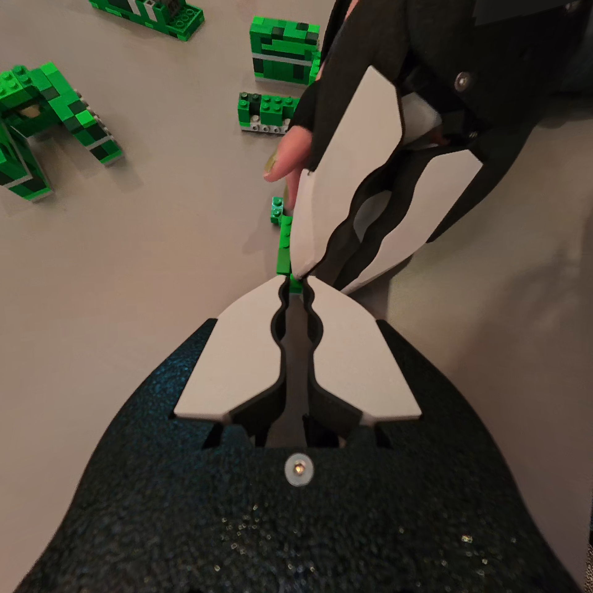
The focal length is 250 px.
What distance is there between point (237, 358) and point (388, 275)? Give it in cm.
approx. 12 cm
Estimate the real-world distance between point (592, 365) and point (14, 416). Give it in cm.
approx. 34 cm
Find the distance between point (388, 275) and the camera. Give it in cm.
approx. 17 cm
